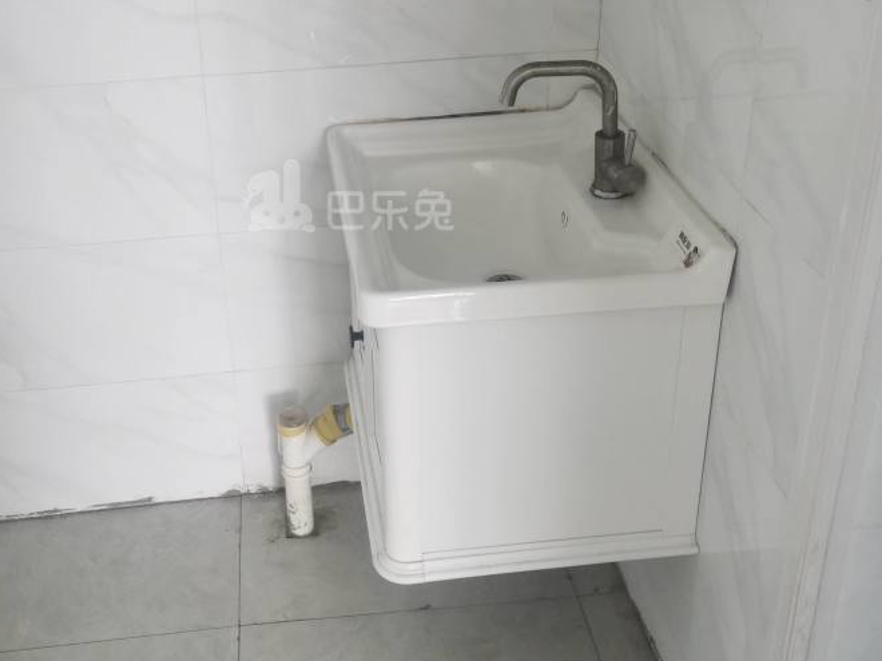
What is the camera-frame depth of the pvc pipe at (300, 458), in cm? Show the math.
Edge pixels: (292, 412), (306, 537)
Physical size parallel to the image plane ~ 23.8 cm
Apparent size = sqrt((306 - 292)**2 + (537 - 412)**2) = 126 px
Focal length ~ 1110 px
Depth = focal length * physical size / apparent size = 1110 * 23.8 / 126 = 209.7 cm
